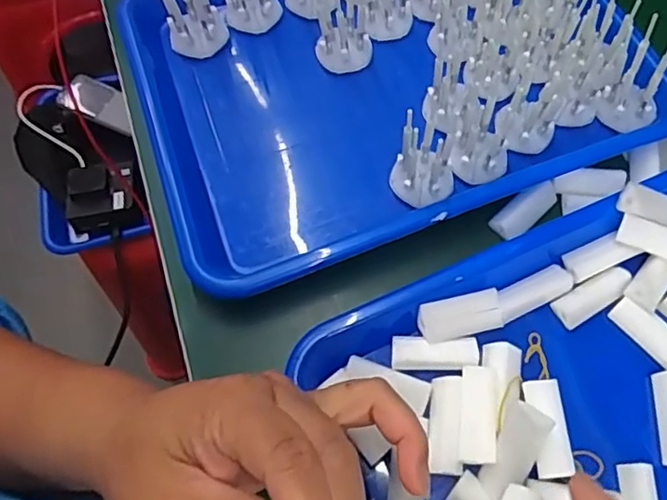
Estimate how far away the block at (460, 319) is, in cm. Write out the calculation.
Edge pixels: (418, 327), (500, 307)
Real size: about 4.6 cm
Size in the image = sqrt((500 - 418)^2 + (327 - 307)^2) = 84 px
Focal length: about 590 px
Distance from the camera = focal length * real size / size in the image = 590 * 4.6 / 84 = 32.3 cm
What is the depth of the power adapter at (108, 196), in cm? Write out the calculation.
Edge pixels: (64, 210), (141, 210)
Real size: about 9.1 cm
Size in the image = 141 - 64 = 77 px
Distance from the camera = focal length * real size / size in the image = 590 * 9.1 / 77 = 69.7 cm
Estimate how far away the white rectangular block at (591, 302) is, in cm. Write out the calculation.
Edge pixels: (558, 319), (629, 272)
Real size: about 4.9 cm
Size in the image = sqrt((629 - 558)^2 + (319 - 272)^2) = 85 px
Distance from the camera = focal length * real size / size in the image = 590 * 4.9 / 85 = 34.0 cm
